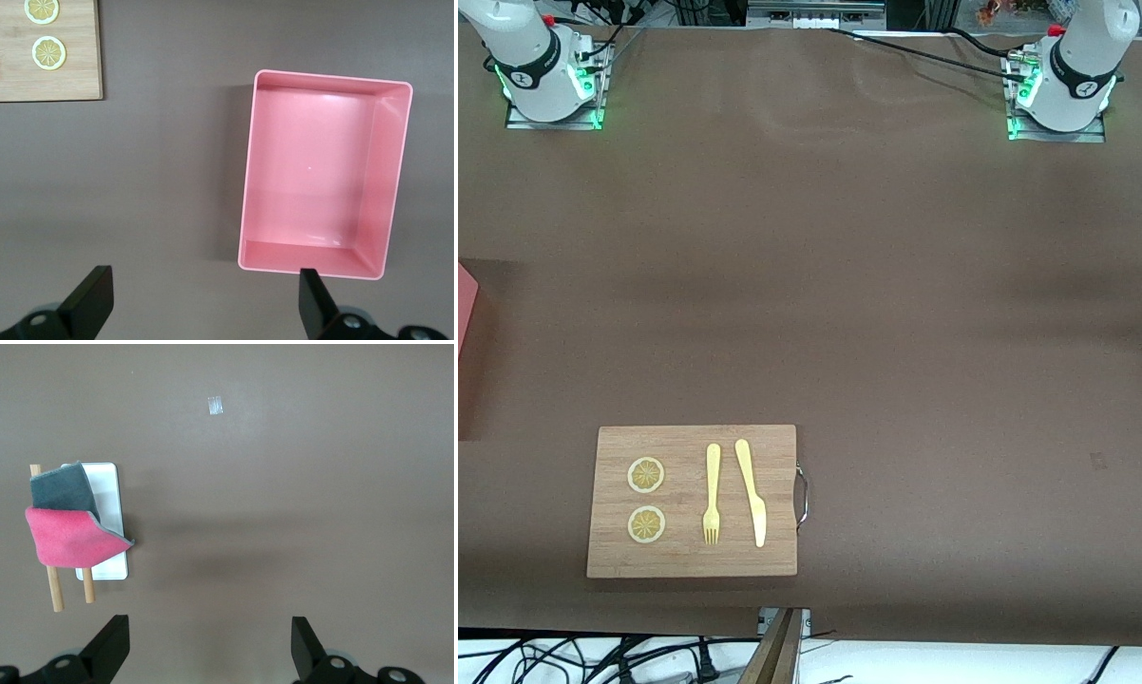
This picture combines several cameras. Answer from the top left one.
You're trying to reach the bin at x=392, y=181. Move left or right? right
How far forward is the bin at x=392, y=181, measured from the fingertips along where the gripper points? 34.3 centimeters
